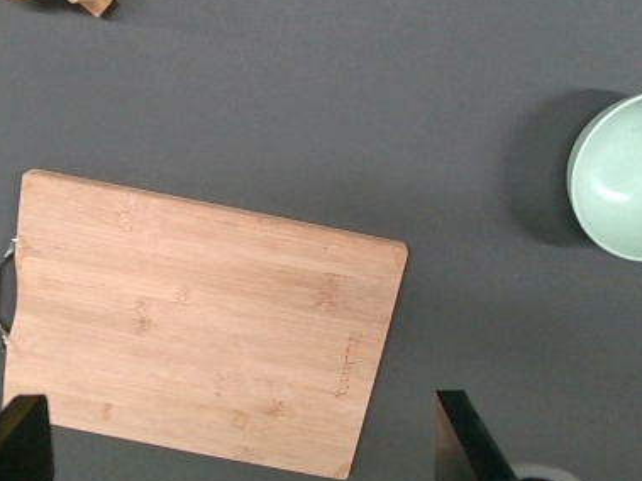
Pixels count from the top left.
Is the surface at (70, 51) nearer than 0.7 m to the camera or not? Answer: Yes.
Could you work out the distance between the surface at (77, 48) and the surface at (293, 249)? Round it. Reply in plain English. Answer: The actual distance between the surface at (77, 48) and the surface at (293, 249) is close to 0.24 m.
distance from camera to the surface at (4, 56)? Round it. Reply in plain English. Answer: Seen from the camera, the surface at (4, 56) lies at a depth of 0.51 m.
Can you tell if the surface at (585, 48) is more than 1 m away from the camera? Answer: No.
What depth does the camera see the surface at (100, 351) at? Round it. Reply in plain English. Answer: The depth at the surface at (100, 351) is 0.59 m.
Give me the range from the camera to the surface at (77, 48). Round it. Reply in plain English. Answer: The camera is separated from the surface at (77, 48) by 0.51 m.
